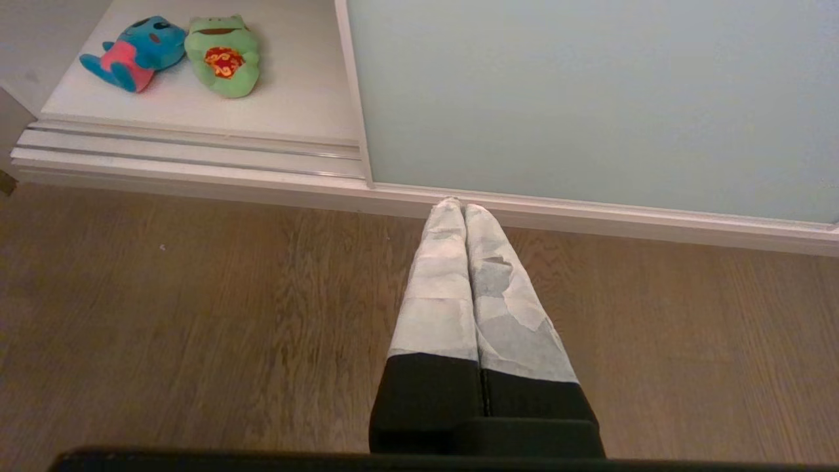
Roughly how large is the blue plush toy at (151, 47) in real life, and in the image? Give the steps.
Actual span ≈ 16.9 cm
Edges: (102, 78), (182, 29)
Span in the image = √((182 - 102)² + (78 - 29)²) = 94 px
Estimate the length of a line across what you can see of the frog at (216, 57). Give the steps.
Actual span ≈ 12.2 cm
Edges: (189, 60), (258, 54)
Span in the image = √((258 - 189)² + (60 - 54)²) = 69 px
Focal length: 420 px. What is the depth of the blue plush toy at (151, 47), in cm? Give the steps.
Distance from the camera = focal length · actual span / span in the image = 420 · 16.9 / 94 = 75.5 cm
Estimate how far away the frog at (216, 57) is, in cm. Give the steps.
Distance from the camera = focal length · actual span / span in the image = 420 · 12.2 / 69 = 74.3 cm
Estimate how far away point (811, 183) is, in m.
0.660
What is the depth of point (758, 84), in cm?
49.0
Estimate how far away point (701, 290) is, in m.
0.744
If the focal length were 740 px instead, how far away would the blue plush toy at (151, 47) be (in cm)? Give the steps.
Distance from the camera = focal length · actual span / span in the image = 740 · 16.9 / 94 = 133.0 cm
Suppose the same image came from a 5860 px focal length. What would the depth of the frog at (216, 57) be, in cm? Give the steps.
Distance from the camera = focal length · actual span / span in the image = 5860 · 12.2 / 69 = 1036.1 cm
